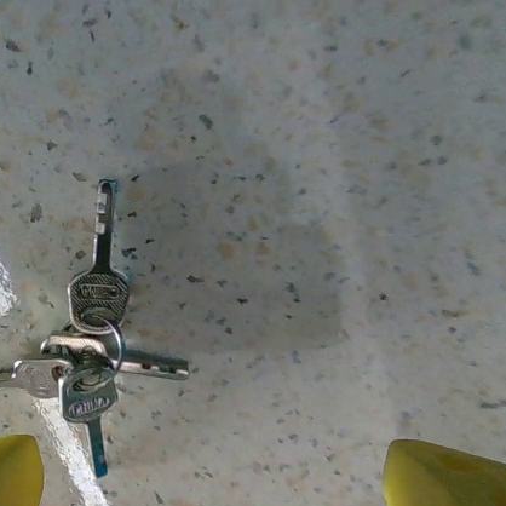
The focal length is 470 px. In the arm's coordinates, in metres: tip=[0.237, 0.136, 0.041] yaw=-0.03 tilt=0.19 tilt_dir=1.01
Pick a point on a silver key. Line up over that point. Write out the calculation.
Silver key: at (141, 363)
Going straight down, the gripper lands at: (199, 379)
Offset right in the image ≈ -0.015 m
Offset up in the image ≈ 0.007 m
Image right, in the arm's axes = (cos(yaw), sin(yaw)) = (cos(-0.03), sin(-0.03)) = (1.000, -0.030)
Image up, in the arm's axes = (-sin(yaw), cos(yaw)) = (0.030, 1.000)
Move = offset right · image right + offset up · image up = -0.015 · (1.000, -0.030) + 0.007 · (0.030, 1.000) = (-0.015, 0.007) m
Goal = tip + move = (0.237, 0.136) + (-0.015, 0.007) = (0.222, 0.143) m
Distance to move = √((-0.015)² + 0.007²) = 0.017 m
Lined up before moving (within 0.02 m)? 0.017 < 0.02, so yes
